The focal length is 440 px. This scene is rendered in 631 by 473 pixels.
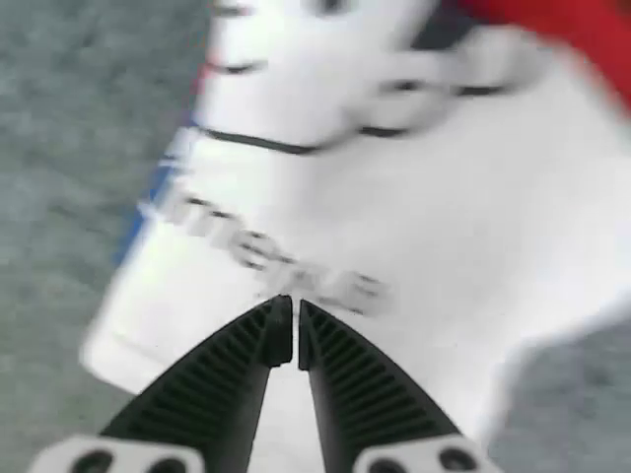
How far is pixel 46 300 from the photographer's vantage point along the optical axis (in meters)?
0.225

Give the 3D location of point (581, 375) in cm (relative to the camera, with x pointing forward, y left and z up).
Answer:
(25.2, -14.5, -7.9)

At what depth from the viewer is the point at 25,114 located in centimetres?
19.7

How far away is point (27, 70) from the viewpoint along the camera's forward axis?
0.192 meters

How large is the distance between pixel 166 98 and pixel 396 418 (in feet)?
0.556

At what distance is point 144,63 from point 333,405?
16.9 centimetres

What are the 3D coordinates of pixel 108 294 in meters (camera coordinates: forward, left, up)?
(0.225, 0.109, -0.029)

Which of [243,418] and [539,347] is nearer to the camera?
[243,418]

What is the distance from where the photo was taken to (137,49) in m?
0.191

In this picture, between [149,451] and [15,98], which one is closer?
[149,451]

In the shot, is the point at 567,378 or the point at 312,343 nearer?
the point at 312,343

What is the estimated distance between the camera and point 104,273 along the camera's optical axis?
0.222 meters

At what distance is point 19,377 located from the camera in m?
0.237

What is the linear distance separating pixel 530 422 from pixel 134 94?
0.274 m

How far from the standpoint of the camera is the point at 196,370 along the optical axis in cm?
9.8

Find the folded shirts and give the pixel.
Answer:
[414,197]

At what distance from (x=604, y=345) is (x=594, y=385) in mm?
26

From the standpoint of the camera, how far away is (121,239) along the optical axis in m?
0.217
